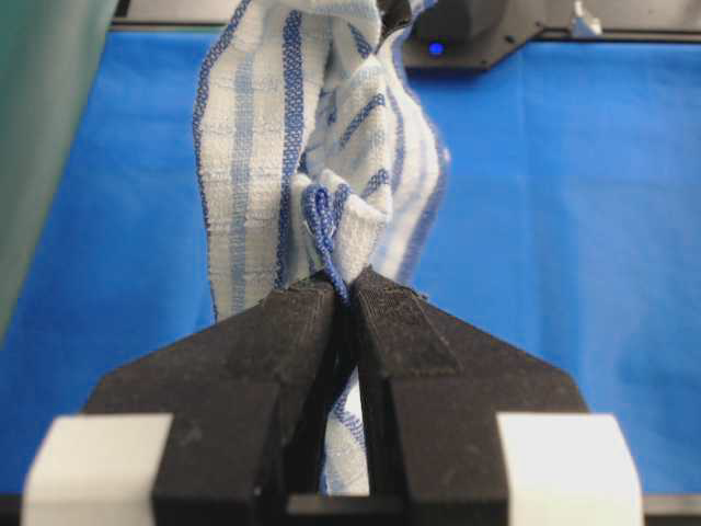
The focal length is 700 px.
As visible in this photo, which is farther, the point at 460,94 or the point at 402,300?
the point at 460,94

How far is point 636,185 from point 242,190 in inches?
21.12

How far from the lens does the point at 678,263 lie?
0.571 m

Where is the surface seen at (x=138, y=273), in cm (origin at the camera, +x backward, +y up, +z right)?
(-59.5, -1.4, -17.0)

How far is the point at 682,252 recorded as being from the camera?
1.889ft

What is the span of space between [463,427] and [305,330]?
0.117 ft

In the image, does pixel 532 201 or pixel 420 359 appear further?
pixel 532 201

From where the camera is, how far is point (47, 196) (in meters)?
0.630

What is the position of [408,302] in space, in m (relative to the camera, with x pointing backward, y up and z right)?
(-0.131, -0.009, 0.013)

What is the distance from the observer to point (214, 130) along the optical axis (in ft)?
0.522

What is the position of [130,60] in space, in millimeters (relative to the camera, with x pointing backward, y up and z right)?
(-708, 200, -211)

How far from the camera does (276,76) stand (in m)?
0.162

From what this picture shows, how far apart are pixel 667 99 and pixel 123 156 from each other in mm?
516

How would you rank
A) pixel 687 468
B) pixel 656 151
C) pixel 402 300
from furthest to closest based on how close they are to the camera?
pixel 656 151
pixel 687 468
pixel 402 300

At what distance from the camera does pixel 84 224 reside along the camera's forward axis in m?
0.624

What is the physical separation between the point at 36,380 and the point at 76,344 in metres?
0.040

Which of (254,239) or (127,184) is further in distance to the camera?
(127,184)

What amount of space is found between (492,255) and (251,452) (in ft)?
1.722

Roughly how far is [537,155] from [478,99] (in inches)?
3.17

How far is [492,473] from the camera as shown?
0.246 ft

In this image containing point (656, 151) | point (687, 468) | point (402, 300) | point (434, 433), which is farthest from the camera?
point (656, 151)

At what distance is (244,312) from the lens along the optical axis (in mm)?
123

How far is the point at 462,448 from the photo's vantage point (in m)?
0.079
